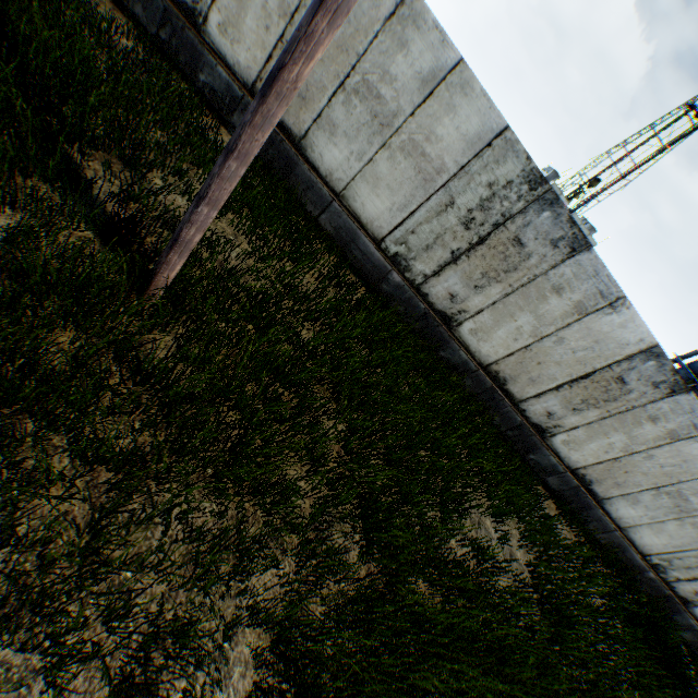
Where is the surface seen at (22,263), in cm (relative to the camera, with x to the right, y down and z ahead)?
(-282, -74, 301)

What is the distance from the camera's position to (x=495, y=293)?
705 centimetres

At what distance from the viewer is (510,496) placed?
285 inches

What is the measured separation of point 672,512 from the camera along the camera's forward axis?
27.9 ft

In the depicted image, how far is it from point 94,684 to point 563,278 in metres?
7.92

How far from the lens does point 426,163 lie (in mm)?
6211

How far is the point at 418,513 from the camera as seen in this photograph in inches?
196

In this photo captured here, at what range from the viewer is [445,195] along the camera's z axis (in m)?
6.39

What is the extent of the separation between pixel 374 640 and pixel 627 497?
8.44m

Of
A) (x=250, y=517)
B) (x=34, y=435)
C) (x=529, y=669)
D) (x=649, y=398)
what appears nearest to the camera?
(x=34, y=435)

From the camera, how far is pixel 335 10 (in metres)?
2.12

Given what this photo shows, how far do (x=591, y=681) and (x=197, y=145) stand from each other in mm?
10878

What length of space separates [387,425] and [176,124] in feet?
19.3

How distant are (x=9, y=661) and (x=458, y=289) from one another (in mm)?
7394

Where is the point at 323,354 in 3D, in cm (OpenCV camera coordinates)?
(-36, 9, 495)

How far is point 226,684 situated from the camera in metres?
2.79

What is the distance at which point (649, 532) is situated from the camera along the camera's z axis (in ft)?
29.7

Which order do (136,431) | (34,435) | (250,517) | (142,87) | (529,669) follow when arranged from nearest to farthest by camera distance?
(34,435), (136,431), (250,517), (529,669), (142,87)

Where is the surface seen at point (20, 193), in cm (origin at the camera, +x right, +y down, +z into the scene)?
(-335, -158, 355)

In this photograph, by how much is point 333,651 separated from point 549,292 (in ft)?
21.6

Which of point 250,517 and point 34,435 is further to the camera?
point 250,517

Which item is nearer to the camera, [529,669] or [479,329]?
[529,669]

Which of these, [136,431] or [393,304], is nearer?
[136,431]
